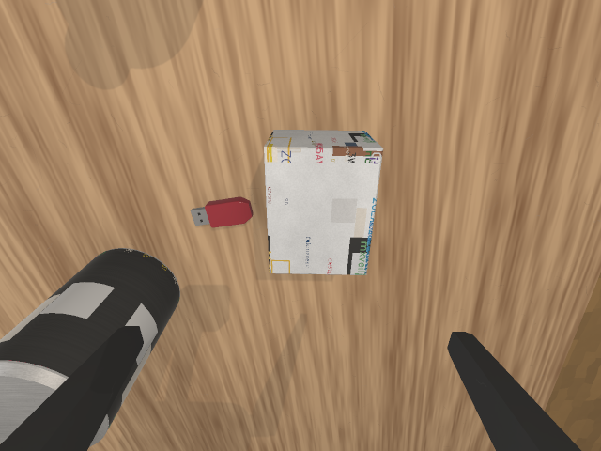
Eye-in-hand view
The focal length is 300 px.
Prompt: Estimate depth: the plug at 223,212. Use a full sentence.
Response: Looking through the camera, the plug at 223,212 is about 8.2 inches away.

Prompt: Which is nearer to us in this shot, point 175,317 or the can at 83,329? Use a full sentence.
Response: In the comparison between point 175,317 and the can at 83,329, the closer to the camera is the can at 83,329.

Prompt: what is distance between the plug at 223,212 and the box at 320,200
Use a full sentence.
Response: The direct distance between the plug at 223,212 and the box at 320,200 works out to 3.2 inches.

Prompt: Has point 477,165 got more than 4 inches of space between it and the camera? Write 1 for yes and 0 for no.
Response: 1

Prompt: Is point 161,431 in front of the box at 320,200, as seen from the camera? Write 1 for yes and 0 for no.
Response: 0

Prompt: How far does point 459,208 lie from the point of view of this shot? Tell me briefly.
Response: Measured from the camera, point 459,208 is 8.5 inches away.

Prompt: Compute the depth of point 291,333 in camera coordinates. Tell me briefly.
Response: In camera coordinates, point 291,333 has a depth of 10.7 inches.

